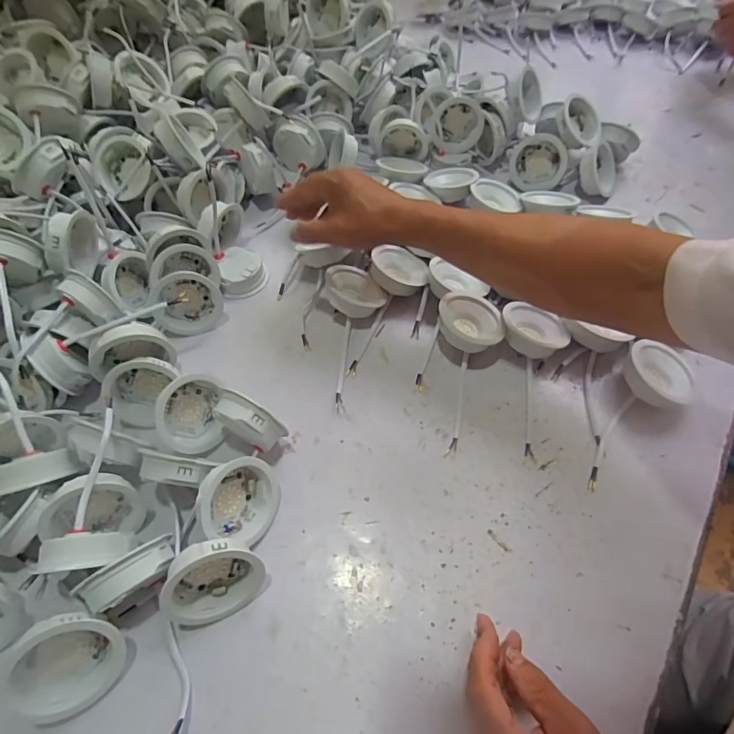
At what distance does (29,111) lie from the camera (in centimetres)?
51.5

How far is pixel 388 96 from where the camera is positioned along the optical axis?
63.8 centimetres

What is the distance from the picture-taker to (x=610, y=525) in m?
0.38

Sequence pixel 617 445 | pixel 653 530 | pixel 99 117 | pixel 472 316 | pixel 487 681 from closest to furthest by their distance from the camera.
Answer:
1. pixel 487 681
2. pixel 653 530
3. pixel 617 445
4. pixel 472 316
5. pixel 99 117

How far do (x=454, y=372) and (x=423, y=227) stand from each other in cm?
15.3

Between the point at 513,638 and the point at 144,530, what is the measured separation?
1.013ft

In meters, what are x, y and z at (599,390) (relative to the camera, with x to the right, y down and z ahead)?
(0.233, 0.023, 0.449)

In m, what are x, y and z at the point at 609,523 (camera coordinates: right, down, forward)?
(0.206, 0.133, 0.381)

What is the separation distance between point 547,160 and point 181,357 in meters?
0.53

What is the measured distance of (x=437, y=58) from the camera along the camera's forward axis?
702 millimetres

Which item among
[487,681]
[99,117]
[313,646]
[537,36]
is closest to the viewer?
[487,681]

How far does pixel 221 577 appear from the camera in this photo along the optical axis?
353mm

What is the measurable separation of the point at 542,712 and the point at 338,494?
8.21 inches

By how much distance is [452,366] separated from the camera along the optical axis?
1.542ft

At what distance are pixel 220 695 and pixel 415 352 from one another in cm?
33.7

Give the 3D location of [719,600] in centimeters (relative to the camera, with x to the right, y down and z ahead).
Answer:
(35.9, 23.8, 45.7)

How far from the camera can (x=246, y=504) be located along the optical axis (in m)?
0.39

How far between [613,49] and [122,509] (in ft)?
3.55

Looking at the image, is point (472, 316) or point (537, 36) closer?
point (472, 316)

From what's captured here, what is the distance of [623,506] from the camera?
0.39m

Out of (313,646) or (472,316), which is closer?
(313,646)

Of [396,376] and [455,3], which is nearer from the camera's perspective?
[396,376]

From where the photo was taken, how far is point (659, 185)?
619 mm
